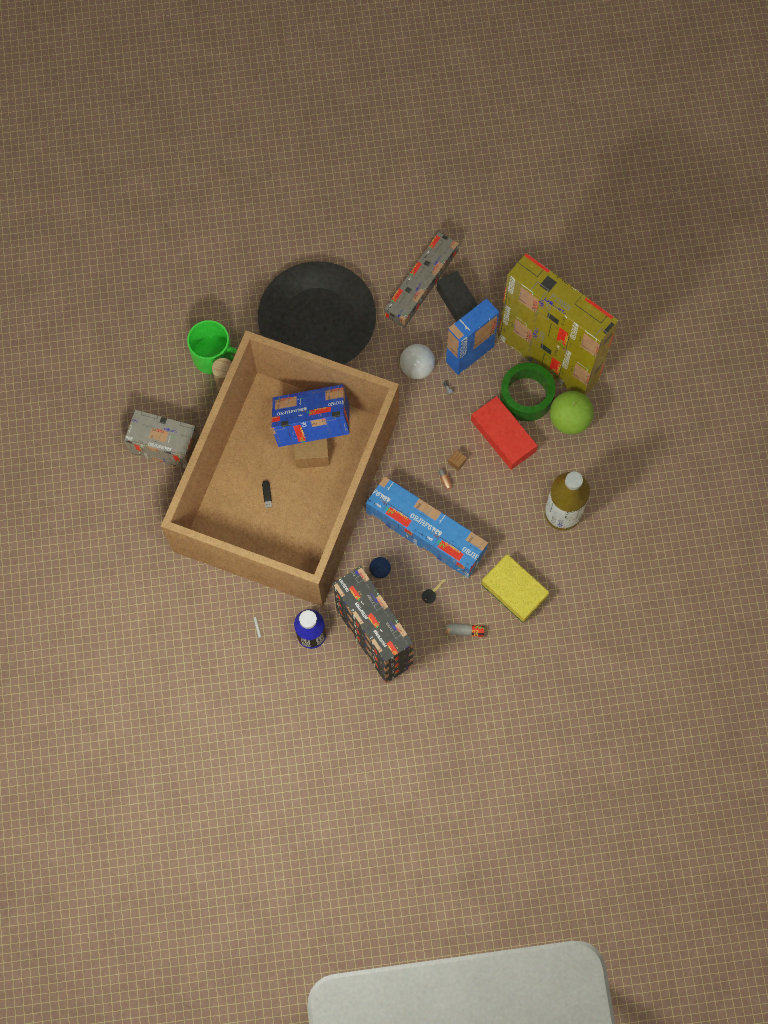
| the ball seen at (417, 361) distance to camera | 3.1m. |
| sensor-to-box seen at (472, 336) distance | 3.0m. |
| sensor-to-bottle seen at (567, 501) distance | 2.9m. |
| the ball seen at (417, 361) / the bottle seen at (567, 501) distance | 0.4m. |
